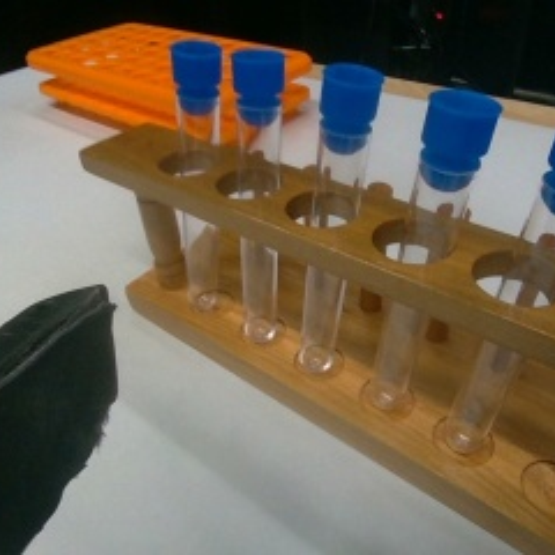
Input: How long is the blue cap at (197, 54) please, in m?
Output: approx. 0.022 m
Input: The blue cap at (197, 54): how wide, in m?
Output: approx. 0.014 m
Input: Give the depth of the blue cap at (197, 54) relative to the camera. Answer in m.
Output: approx. 0.151 m
